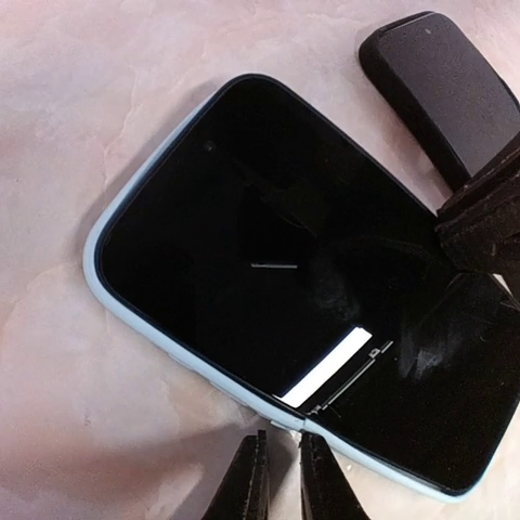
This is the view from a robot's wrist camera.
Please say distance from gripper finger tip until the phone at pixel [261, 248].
5.4 cm in a straight line.
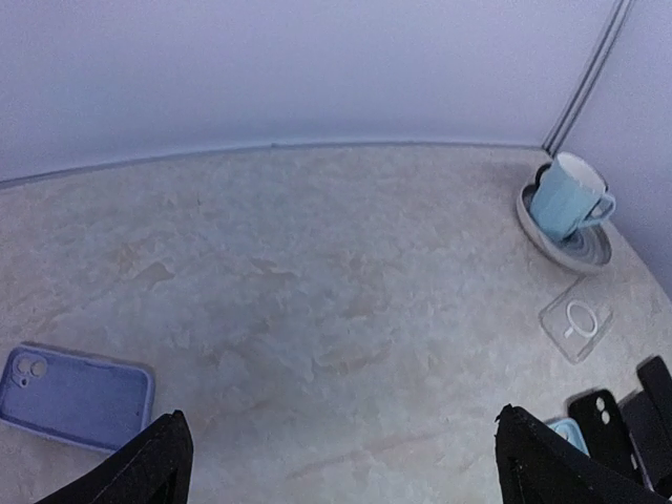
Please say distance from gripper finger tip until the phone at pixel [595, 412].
37.3 cm in a straight line.
